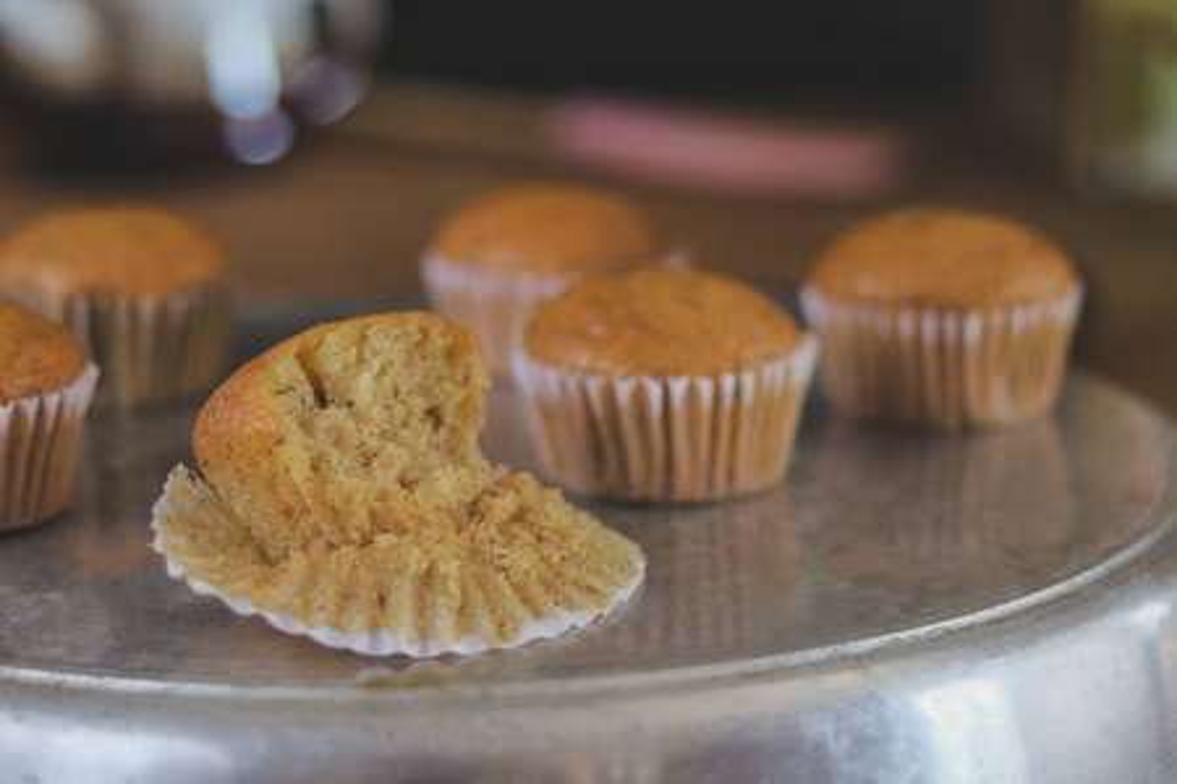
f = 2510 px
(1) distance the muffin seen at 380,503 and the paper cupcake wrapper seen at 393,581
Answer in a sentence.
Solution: The distance from the muffin seen at 380,503 to the paper cupcake wrapper seen at 393,581 is 2.6 centimetres.
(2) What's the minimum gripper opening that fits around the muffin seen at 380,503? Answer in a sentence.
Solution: The width across the muffin seen at 380,503 works out to 8.7 centimetres.
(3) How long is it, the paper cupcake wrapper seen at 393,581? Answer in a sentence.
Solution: The maximum extent of the paper cupcake wrapper seen at 393,581 is roughly 8.6 centimetres.
